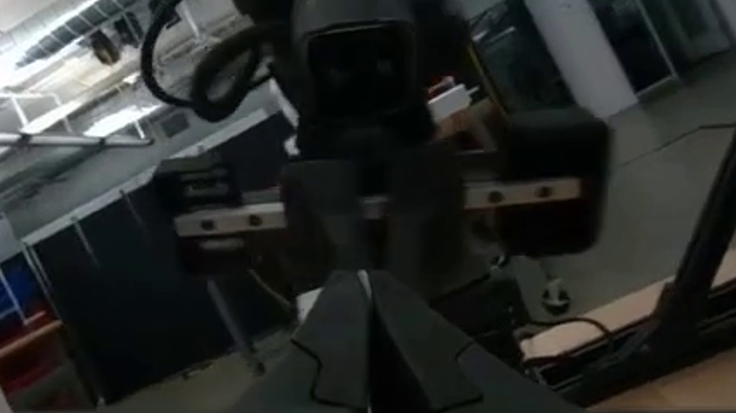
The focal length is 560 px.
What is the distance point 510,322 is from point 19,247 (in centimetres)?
499.8

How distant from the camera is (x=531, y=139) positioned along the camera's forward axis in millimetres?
233

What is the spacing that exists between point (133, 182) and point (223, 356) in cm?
167.4

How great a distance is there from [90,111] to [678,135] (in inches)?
188.87

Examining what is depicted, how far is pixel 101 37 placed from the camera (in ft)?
13.666

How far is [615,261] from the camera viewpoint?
9.326 feet

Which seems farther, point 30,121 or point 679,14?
point 679,14

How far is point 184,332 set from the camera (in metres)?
4.337

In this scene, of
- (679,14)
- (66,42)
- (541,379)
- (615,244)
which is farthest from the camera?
(679,14)

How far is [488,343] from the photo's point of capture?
1.627 ft

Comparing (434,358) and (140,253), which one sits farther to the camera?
(140,253)

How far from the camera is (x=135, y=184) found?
182.99 inches

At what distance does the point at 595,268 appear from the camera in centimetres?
286.1

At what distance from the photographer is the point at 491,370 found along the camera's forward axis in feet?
0.224

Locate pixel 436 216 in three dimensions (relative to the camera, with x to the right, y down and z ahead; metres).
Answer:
(0.025, 0.004, 0.213)

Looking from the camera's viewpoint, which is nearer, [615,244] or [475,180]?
[475,180]

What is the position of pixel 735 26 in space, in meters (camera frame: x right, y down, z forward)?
(3.148, -1.549, 5.024)

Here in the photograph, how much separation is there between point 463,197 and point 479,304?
0.278m

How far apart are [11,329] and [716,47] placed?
244.23 inches

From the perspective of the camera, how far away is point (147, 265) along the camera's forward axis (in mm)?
4396

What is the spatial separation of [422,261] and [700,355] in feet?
1.278

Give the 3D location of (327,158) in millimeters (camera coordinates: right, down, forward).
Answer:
(-17, -19, 223)

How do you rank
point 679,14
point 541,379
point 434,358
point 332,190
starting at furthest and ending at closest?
point 679,14, point 541,379, point 332,190, point 434,358
